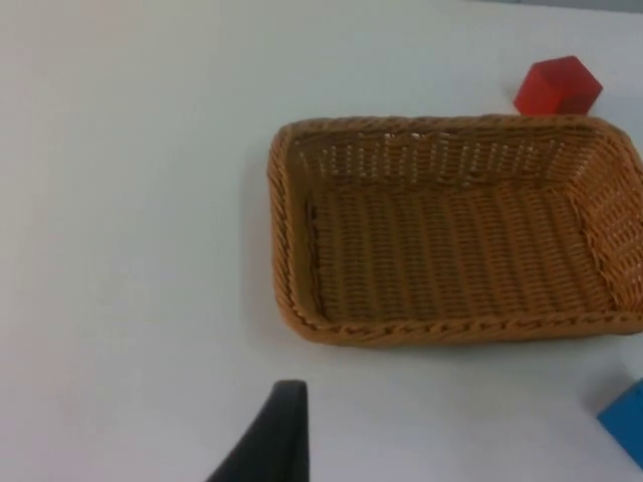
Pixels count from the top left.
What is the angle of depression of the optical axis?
54 degrees
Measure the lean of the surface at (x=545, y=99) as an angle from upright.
1 degree
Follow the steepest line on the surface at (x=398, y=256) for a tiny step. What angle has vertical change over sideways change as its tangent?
1 degree
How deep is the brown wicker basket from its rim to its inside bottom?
5.4 centimetres
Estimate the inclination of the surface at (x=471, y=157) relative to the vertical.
19 degrees
